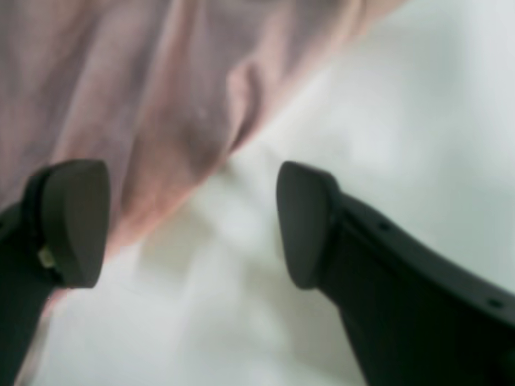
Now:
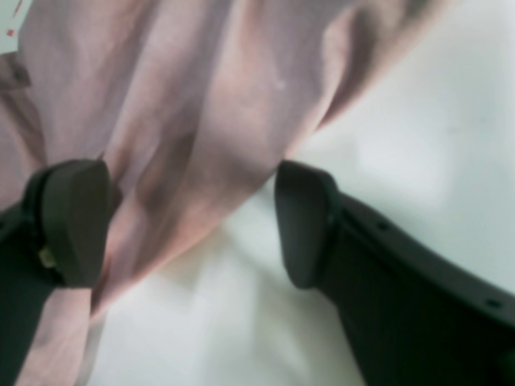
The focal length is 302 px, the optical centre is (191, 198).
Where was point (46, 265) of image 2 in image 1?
on the gripper
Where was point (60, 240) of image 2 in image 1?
on the gripper
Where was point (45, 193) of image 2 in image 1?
on the gripper
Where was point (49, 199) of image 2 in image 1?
on the gripper
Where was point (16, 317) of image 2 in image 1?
on the gripper
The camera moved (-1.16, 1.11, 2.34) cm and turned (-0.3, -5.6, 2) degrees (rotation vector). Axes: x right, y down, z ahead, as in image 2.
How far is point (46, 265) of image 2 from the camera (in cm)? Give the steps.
Match in image 1: it moves with the camera, so can't triangulate
Depth by eye ≈ 7.9 cm
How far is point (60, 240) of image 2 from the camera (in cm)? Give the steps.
Match in image 1: it moves with the camera, so can't triangulate
Depth by eye ≈ 7.6 cm
